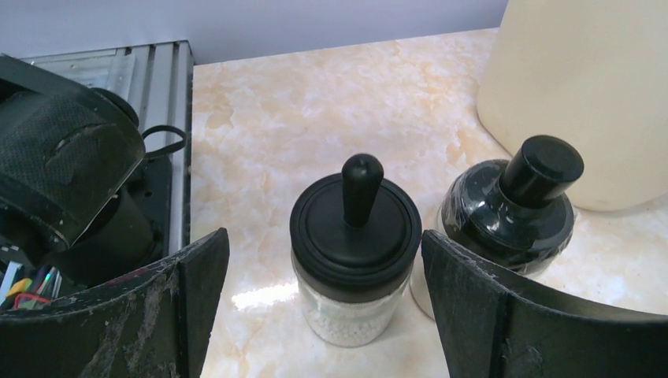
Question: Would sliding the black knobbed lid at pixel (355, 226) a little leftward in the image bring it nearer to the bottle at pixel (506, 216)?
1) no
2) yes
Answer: 1

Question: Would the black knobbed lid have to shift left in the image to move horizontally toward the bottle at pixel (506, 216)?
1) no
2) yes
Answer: 1

